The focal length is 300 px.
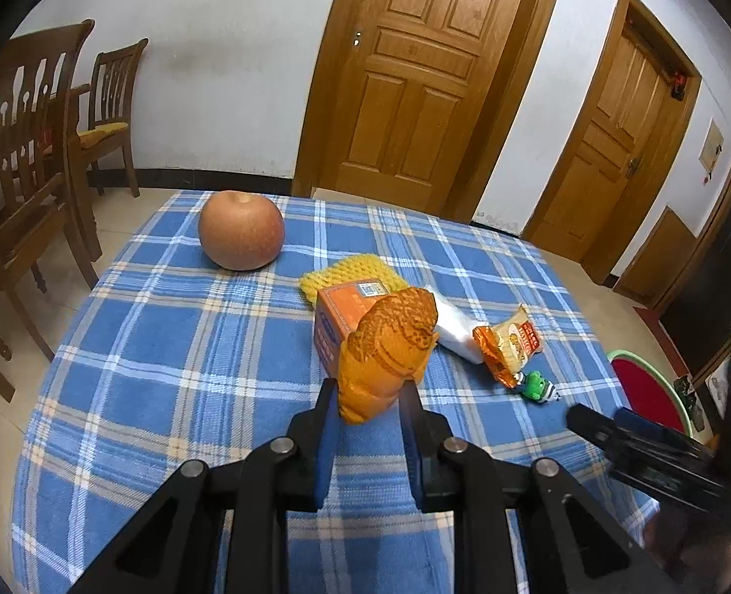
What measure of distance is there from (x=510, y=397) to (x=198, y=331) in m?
0.242

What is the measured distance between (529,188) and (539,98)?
0.526 metres

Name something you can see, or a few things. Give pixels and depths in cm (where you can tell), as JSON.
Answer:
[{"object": "orange crumpled wrapper", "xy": [387, 349], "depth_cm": 11.5}, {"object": "white plastic bag", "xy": [456, 330], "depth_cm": 21.1}, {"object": "orange carton", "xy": [345, 320], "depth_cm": 16.6}, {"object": "yellow foam net", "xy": [352, 273]}, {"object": "apple", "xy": [241, 231], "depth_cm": 21.6}, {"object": "table", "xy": [180, 379], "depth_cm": 16.3}]

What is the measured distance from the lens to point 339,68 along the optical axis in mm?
1202

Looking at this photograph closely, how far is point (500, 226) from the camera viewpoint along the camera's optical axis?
1615mm

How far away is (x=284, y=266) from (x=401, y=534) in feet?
0.746

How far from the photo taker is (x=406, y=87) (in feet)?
4.307

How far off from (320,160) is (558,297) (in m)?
1.528

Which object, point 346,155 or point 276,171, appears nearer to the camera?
point 276,171

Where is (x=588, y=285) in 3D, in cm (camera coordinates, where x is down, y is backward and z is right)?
(-10.7, -177.7, 162.5)

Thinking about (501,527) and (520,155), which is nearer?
(501,527)

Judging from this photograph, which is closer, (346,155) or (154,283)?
(154,283)

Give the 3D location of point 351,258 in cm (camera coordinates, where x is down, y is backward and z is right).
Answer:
(-3.4, -27.0, -1.3)

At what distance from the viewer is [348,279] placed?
0.244m

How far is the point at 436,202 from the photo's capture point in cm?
175.1

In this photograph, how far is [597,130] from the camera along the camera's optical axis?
129.8cm

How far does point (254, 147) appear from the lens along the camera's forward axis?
1.315 metres

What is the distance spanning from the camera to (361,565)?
109mm
